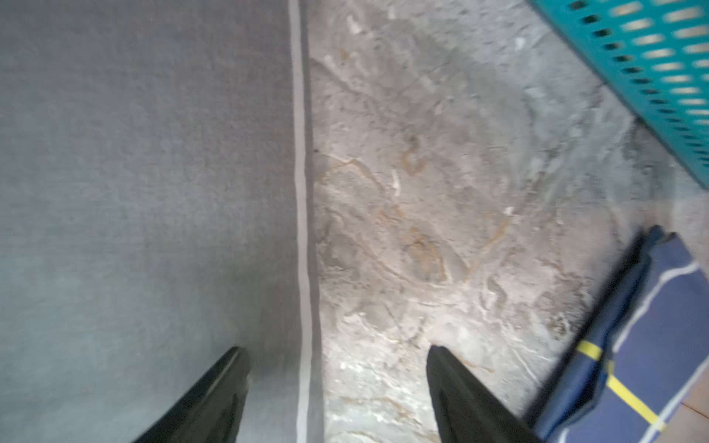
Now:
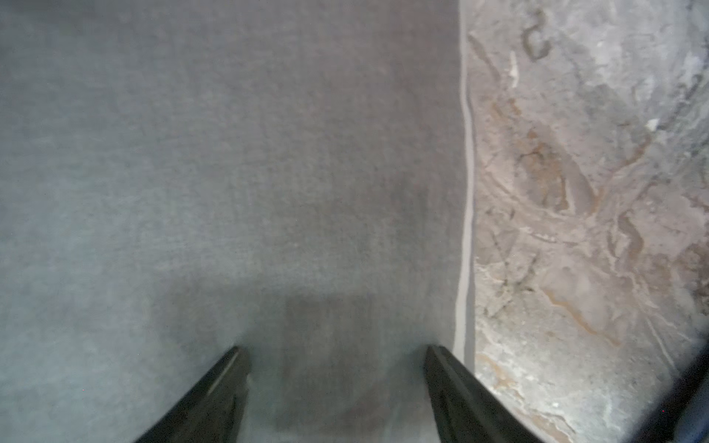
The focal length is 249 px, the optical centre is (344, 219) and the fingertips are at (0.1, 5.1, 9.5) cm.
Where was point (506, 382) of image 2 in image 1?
[406, 414]
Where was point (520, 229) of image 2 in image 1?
[409, 300]
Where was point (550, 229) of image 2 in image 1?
[433, 297]
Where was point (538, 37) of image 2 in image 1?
[413, 157]
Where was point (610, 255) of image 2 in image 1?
[482, 309]
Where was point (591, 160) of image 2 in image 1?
[463, 242]
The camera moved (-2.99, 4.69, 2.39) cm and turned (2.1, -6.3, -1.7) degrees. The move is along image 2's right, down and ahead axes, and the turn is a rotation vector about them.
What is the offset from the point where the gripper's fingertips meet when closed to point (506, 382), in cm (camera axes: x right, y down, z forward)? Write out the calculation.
Same point in image 1: (406, 414)
Lens distortion: small
With the camera's turn undone = (406, 414) rotated by (-2.1, 6.3, 1.7) degrees = (432, 439)
Parallax in x = 432 − 506 = -74 px
Pixels from centre = 432 − 344 = 88 px
Depth = (focal length × move right − pixels from centre × move ahead) ÷ parallax = (249 × (-2.99) − 88 × 2.39) ÷ (-74) = (-744.51 − 210.32) ÷ (-74) = -954.83 ÷ (-74) = 12.9 cm
Right of the camera ≈ 8.5 cm
Down from the camera ≈ 7.9 cm
From the fingertips = (right, down, depth) − fingertips = (8.5, 7.9, 12.9) − (0.1, 5.1, 9.5) = (8.4, 2.8, 3.4) cm
Between the fingers? no
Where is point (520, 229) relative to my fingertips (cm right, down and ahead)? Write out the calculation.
Same point in image 1: (409, 300)
Lens distortion: small
With the camera's turn undone = (409, 300) rotated by (-2.1, 6.3, 1.7) degrees = (438, 316)
Parallax in y = 316 − 229 = 87 px
Pixels from centre = 316 − 219 = 97 px
Depth = (focal length × move down − pixels from centre × move ahead) ÷ parallax = (249 × 4.69 − 97 × 2.39) ÷ 87 = (1167.81 − 231.83) ÷ 87 = 935.98 ÷ 87 = 10.8 cm
Right of the camera = (x − centre x) × depth ÷ focal length = (520 − 344) × 10.8 ÷ 249 = 7.6 cm
Down from the camera = (y − centre y) × depth ÷ focal length = (229 − 219) × 10.8 ÷ 249 = 0.4 cm
From the fingertips = (right, down, depth) − fingertips = (7.6, 0.4, 10.8) − (0.1, 5.1, 9.5) = (7.5, -4.7, 1.3) cm
Between the fingers? no
